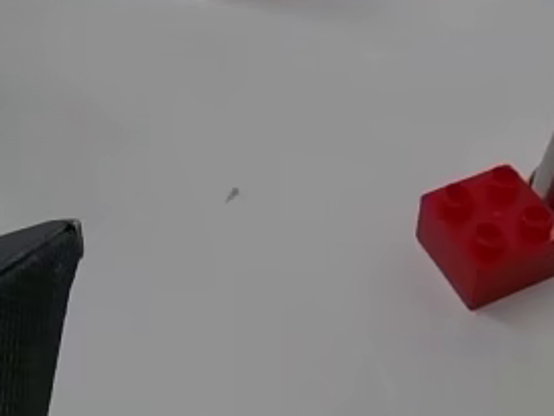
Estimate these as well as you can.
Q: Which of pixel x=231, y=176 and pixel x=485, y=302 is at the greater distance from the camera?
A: pixel x=231, y=176
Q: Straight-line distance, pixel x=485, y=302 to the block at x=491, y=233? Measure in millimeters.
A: 20 millimetres
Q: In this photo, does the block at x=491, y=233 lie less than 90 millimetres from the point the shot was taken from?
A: no
